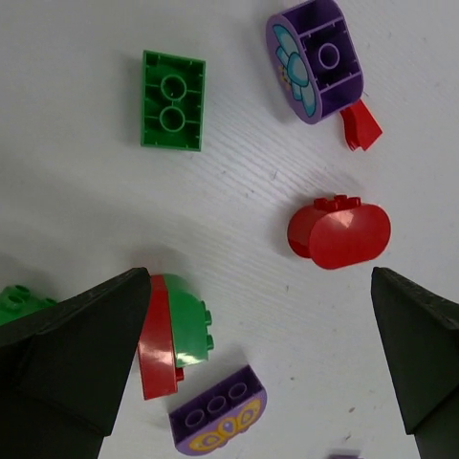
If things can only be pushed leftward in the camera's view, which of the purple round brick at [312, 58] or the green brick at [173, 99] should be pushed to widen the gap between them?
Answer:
the green brick
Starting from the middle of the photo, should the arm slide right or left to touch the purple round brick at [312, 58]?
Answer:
right
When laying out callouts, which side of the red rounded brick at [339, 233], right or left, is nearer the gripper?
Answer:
left
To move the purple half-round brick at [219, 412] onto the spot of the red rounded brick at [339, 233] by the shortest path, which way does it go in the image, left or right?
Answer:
right
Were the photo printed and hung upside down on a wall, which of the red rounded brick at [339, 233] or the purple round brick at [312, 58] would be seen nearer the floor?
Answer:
the purple round brick
